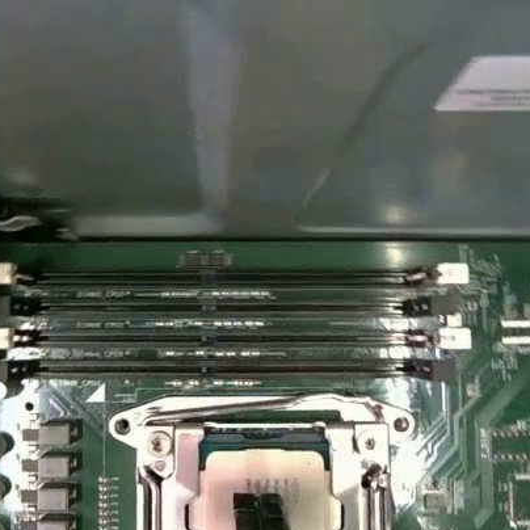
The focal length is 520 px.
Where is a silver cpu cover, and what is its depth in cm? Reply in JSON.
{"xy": [332, 480], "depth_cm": 16.7}
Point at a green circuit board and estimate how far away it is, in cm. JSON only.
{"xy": [513, 470], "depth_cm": 17.6}
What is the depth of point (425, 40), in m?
0.06
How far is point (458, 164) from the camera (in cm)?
10.9
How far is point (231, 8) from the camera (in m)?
0.06
